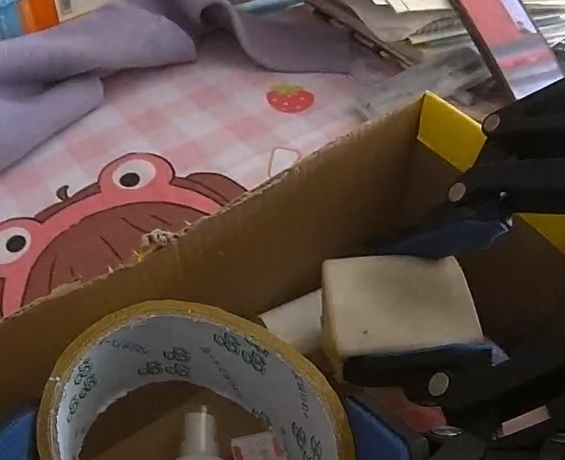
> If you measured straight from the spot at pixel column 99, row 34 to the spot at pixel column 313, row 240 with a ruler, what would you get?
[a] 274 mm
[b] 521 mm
a
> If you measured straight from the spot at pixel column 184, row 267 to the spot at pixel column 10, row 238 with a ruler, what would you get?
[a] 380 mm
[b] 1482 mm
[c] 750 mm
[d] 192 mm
d
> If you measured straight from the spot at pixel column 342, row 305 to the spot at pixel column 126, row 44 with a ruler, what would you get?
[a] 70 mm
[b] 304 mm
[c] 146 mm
b
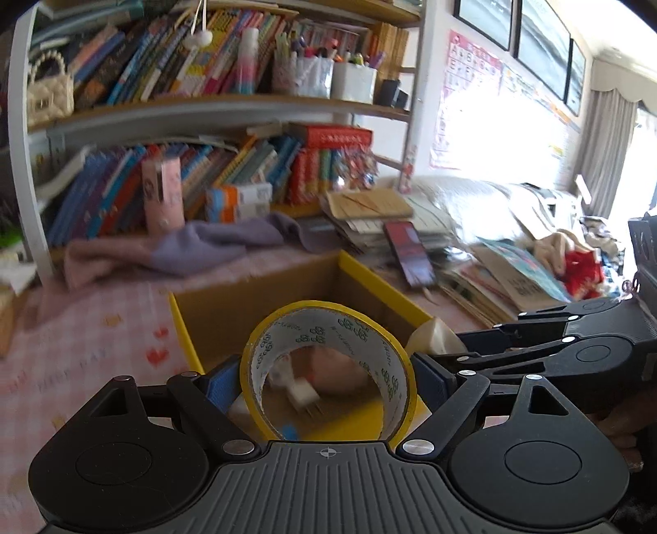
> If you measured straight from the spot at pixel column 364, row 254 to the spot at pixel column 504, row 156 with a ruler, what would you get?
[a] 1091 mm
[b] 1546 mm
b
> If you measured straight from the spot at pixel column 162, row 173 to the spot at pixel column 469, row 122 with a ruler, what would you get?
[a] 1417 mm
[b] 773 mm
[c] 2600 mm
a
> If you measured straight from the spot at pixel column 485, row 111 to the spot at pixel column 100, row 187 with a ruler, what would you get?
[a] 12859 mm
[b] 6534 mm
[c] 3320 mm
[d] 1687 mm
d
